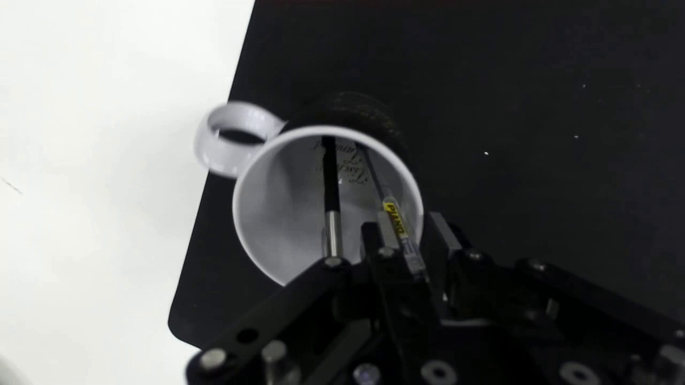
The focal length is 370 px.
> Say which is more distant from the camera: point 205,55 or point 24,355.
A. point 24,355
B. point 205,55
A. point 24,355
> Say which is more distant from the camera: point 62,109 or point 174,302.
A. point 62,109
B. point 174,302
B. point 174,302
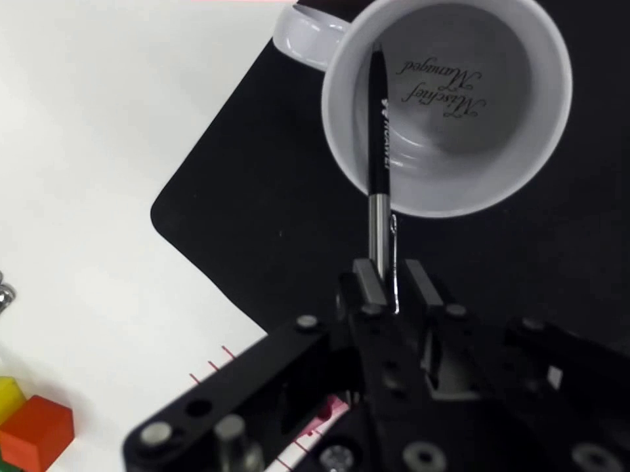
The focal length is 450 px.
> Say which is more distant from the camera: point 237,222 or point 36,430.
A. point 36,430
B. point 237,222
A. point 36,430
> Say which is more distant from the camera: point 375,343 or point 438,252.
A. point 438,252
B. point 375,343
A. point 438,252
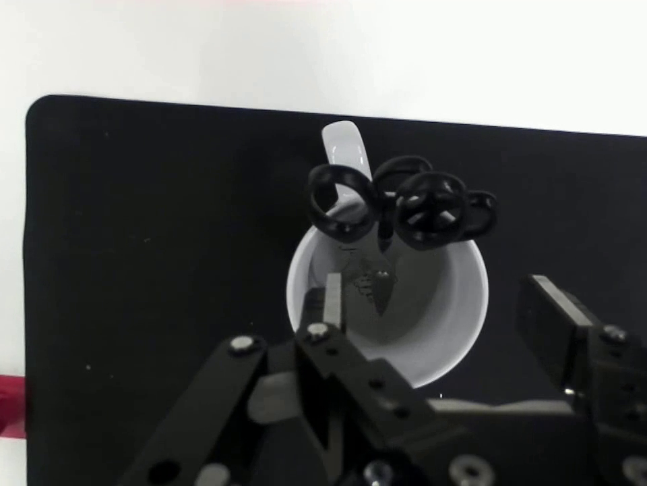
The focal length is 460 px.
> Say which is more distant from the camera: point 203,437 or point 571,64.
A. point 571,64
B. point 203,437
A. point 571,64
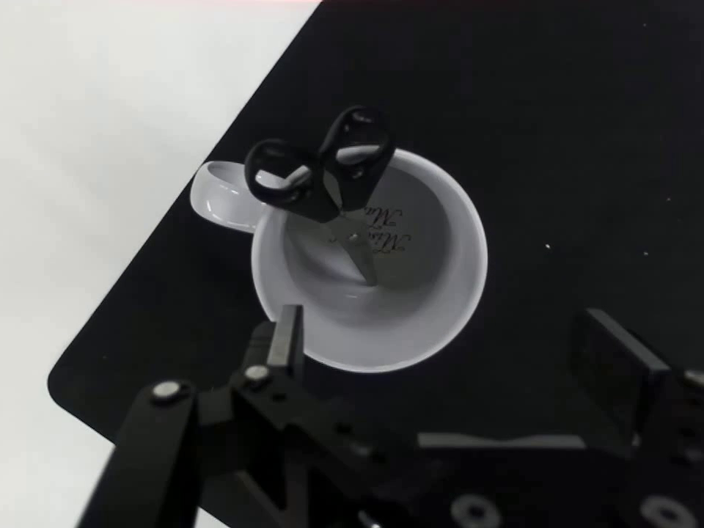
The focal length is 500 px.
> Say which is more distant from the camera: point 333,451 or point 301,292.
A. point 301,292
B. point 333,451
A. point 301,292
